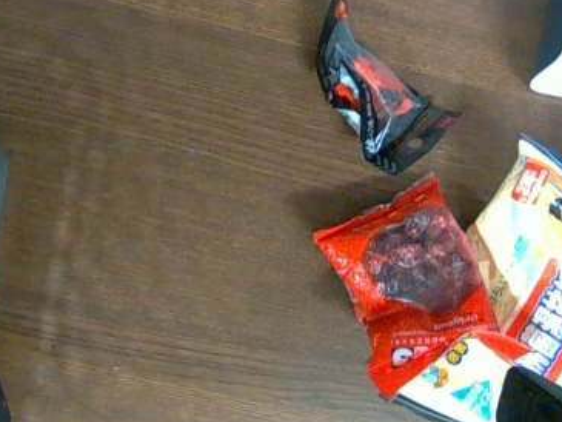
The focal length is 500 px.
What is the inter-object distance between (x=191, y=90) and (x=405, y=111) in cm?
16.5

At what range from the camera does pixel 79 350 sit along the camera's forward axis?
38.1cm

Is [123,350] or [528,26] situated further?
[528,26]

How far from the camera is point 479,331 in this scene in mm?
350

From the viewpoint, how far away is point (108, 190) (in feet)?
1.267

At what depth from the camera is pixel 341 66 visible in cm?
37.3

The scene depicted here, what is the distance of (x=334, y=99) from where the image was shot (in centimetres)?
38.9

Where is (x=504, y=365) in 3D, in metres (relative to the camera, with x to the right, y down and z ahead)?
(0.162, 0.113, 0.368)

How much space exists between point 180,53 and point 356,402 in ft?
1.017

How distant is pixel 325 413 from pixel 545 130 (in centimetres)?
28.9

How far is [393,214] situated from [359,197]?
0.035 metres

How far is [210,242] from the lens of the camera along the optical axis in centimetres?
39.1

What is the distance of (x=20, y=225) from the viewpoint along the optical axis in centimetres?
38.0

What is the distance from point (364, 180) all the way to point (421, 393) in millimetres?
167

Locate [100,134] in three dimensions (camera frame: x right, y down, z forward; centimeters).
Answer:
(-14.2, -6.0, 38.7)

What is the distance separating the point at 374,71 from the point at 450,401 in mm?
249

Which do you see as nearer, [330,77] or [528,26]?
[330,77]

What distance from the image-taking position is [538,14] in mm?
417

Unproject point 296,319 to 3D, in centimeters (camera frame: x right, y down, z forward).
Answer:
(1.2, 8.6, 39.5)

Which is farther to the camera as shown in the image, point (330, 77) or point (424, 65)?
point (424, 65)

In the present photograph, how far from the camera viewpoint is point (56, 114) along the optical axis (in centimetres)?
38.4
